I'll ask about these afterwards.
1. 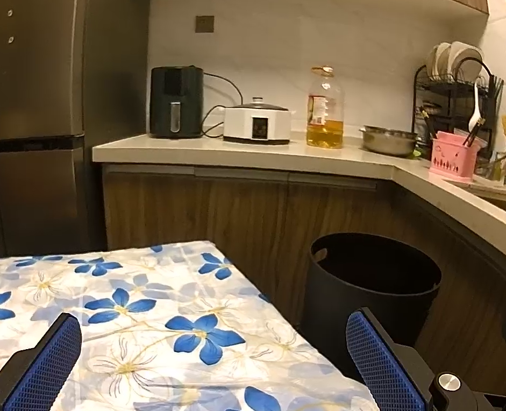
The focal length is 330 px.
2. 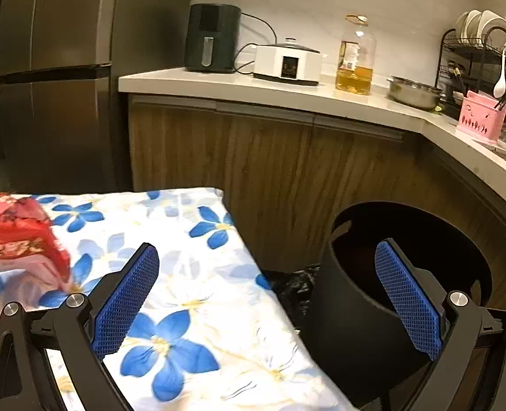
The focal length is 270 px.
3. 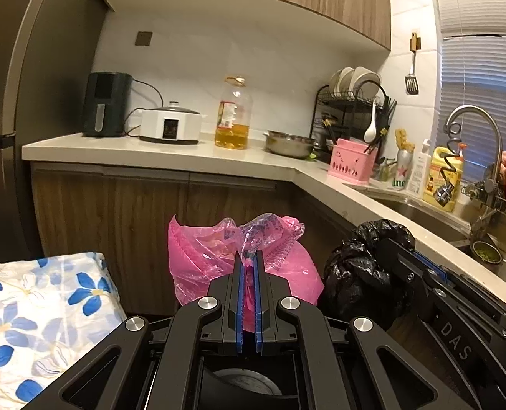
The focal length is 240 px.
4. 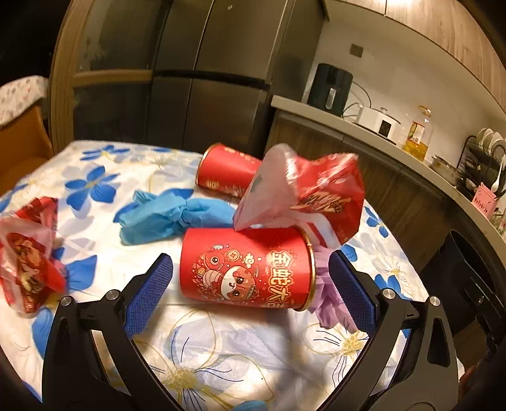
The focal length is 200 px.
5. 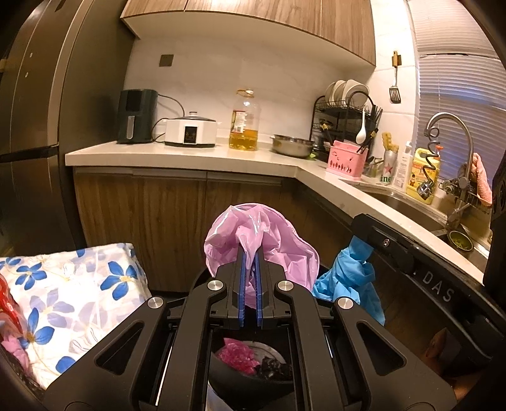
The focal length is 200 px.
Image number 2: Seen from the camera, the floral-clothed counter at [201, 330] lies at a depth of twenty-five centimetres.
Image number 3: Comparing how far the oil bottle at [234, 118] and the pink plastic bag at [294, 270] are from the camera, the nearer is the pink plastic bag.
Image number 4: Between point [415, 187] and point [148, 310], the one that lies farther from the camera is point [415, 187].
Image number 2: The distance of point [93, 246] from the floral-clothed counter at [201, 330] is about nineteen centimetres.
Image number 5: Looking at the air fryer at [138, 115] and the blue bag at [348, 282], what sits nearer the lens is the blue bag.
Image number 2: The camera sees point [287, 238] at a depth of ninety-six centimetres.
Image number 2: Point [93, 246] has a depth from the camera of thirty-one centimetres.
